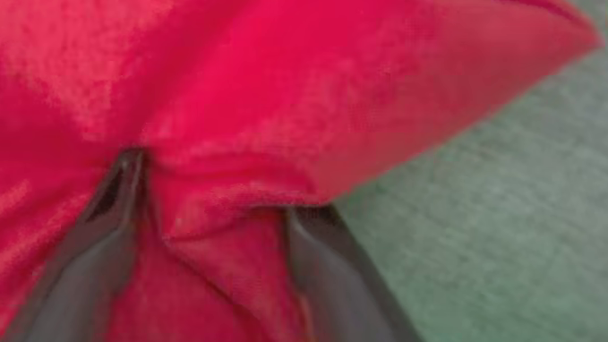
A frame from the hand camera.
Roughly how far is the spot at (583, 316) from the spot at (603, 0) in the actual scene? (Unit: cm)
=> 5.4 cm
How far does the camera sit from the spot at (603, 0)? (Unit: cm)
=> 7.7 cm
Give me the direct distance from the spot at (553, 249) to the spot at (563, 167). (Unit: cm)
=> 1.5 cm
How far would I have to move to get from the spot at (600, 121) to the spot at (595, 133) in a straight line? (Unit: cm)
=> 0.2 cm
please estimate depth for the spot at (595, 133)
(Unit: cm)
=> 8.3 cm
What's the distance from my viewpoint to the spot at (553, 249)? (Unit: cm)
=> 9.0 cm
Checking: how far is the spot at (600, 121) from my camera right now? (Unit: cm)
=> 8.2 cm
